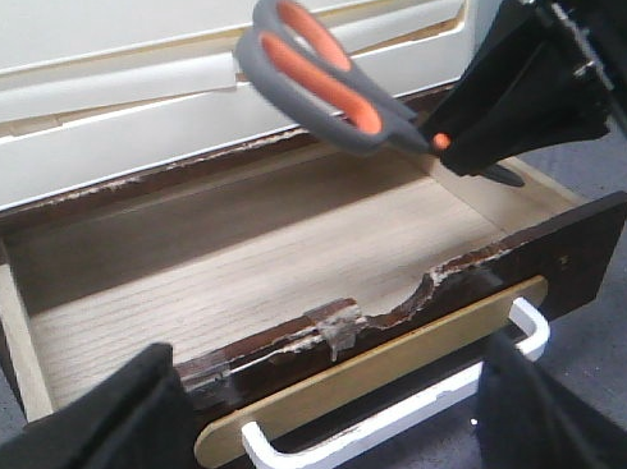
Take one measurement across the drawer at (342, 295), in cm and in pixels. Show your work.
True span ≈ 31.4 cm
Edge pixels: (15, 380), (622, 224)
Apparent span = √((622 - 15)² + (380 - 224)²) = 627 px
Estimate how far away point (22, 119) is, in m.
0.292
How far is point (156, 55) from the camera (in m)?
0.310
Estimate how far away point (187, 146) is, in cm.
34.2
